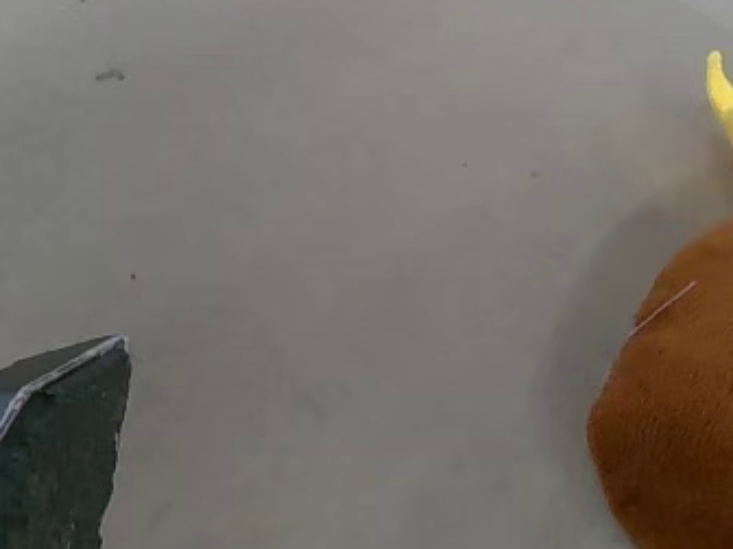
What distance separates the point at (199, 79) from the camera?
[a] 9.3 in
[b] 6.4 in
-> [a] 9.3 in
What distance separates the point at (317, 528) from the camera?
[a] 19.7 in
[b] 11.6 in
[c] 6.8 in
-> [c] 6.8 in
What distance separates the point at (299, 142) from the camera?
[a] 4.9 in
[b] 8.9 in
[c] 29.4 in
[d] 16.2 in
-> [b] 8.9 in
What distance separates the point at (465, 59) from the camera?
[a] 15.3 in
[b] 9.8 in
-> [b] 9.8 in
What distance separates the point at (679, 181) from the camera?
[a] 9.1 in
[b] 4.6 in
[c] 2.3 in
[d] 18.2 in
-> [a] 9.1 in
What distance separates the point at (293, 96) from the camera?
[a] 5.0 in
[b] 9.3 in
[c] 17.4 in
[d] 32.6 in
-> [b] 9.3 in
